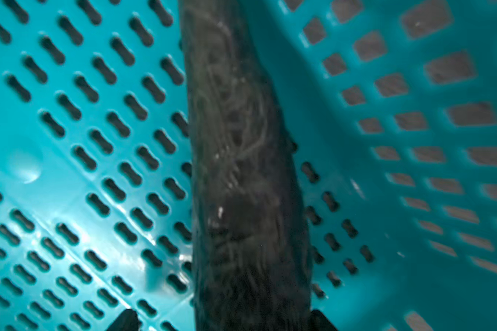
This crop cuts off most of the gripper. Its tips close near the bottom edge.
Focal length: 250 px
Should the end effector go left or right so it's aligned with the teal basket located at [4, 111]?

Left

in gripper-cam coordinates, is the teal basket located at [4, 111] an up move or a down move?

Up

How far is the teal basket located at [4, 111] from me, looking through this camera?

Approximately 3.5 in

